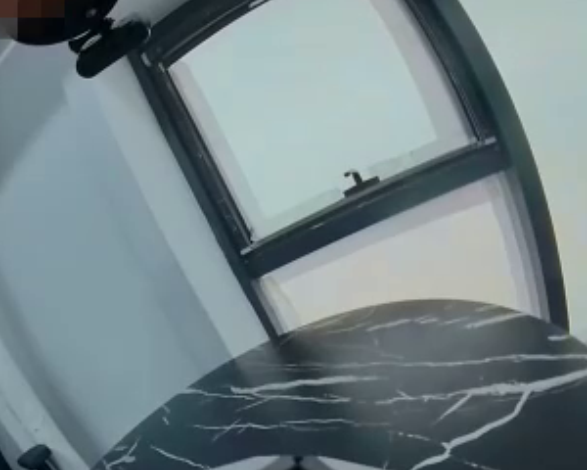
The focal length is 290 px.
Query: Along the viewing direction, how far away is pixel (314, 153)?
A) 56.5 inches B) 37.8 inches
Result: B
Query: What depth does the camera see pixel (304, 353) at?
A) 51.3 inches B) 32.3 inches C) 20.3 inches
Result: C
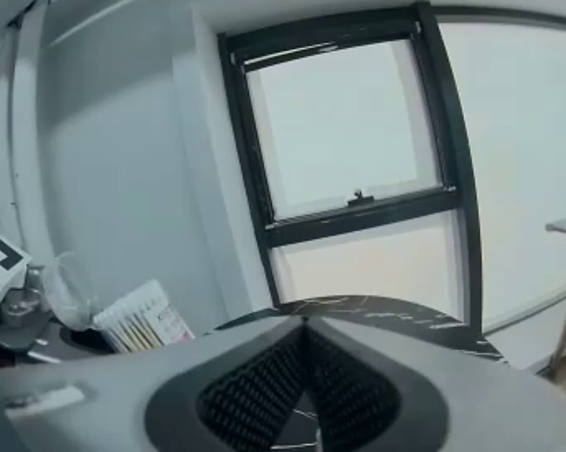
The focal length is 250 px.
Query: Along the viewing direction, how far away is pixel (391, 208)?
A) 18.2 inches B) 39.2 inches
Result: B
Query: What depth does the camera see pixel (319, 73) at?
A) 67.7 inches B) 37.6 inches C) 20.9 inches D) 121.8 inches
Result: B
